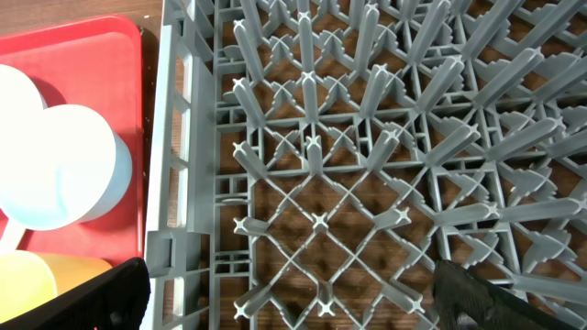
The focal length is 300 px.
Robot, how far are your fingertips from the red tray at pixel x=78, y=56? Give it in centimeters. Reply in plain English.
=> The red tray is 40.5 centimetres away.
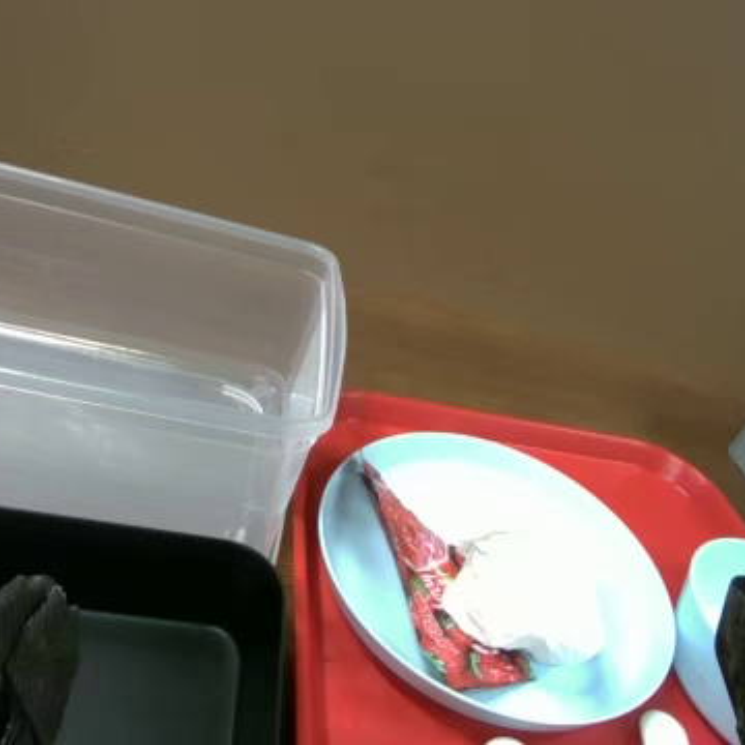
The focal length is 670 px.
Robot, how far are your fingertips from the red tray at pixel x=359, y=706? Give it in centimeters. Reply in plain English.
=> The red tray is 20.1 centimetres away.
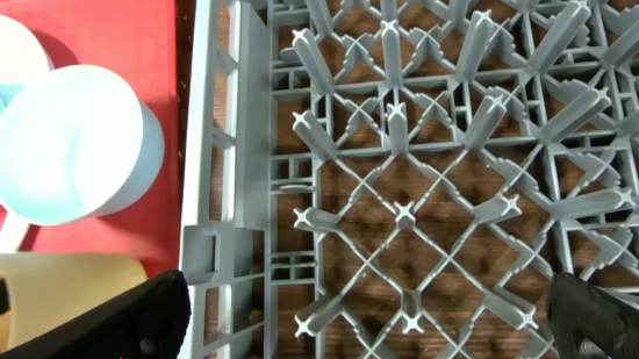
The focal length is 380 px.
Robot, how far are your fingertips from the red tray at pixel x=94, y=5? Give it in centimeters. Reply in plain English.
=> The red tray is 40.4 centimetres away.
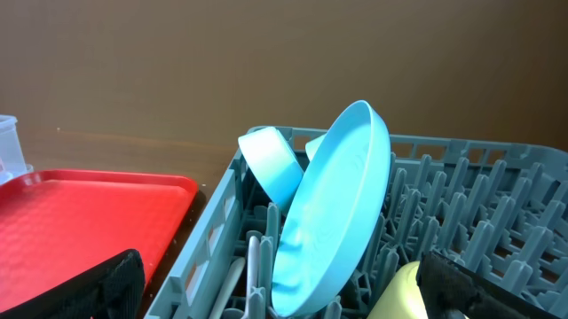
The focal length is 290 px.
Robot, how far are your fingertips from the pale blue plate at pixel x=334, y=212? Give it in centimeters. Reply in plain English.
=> The pale blue plate at pixel x=334, y=212 is 18.9 centimetres away.
